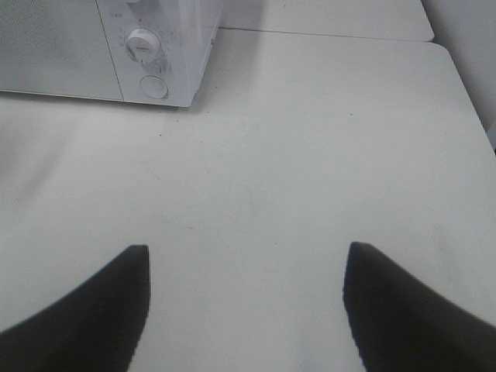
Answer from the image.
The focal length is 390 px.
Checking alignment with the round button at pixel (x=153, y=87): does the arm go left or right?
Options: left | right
left
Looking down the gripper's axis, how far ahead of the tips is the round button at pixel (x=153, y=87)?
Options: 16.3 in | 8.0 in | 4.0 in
16.3 in
